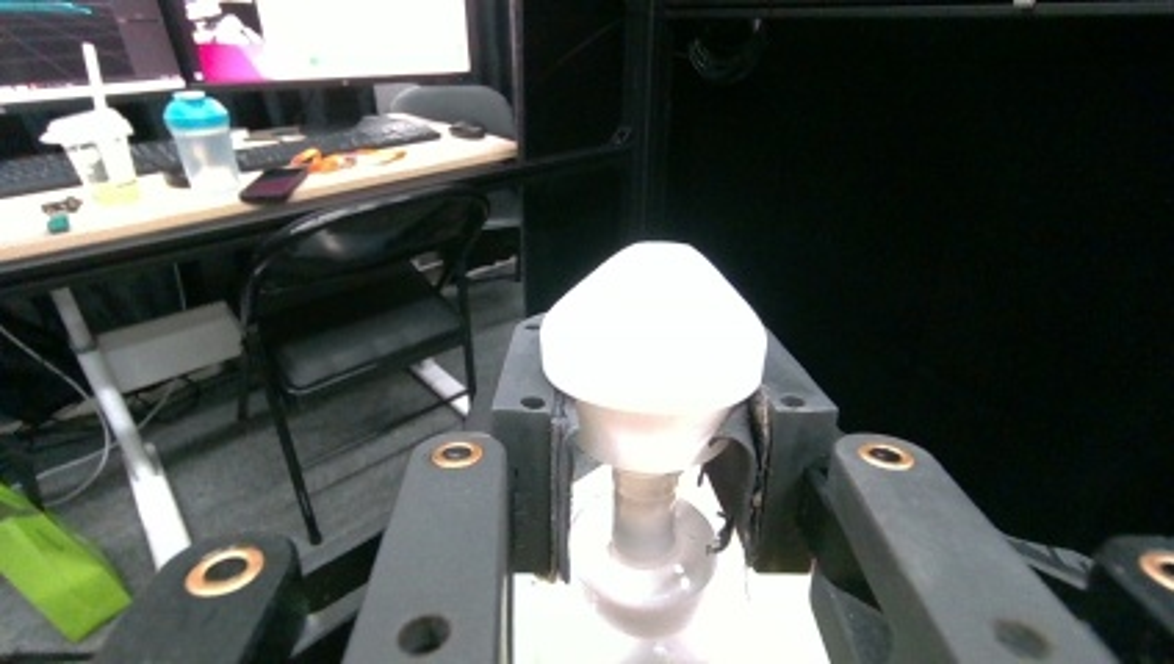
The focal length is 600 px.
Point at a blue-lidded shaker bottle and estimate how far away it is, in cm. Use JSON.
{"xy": [203, 136], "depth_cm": 95.4}
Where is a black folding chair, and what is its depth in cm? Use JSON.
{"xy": [364, 297], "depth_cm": 130.4}
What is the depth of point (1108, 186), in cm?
84.8
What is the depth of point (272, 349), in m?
1.141
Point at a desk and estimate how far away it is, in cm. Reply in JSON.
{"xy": [167, 208], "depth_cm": 95.2}
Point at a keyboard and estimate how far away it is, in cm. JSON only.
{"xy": [394, 128], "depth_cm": 141.5}
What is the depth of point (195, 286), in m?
1.521
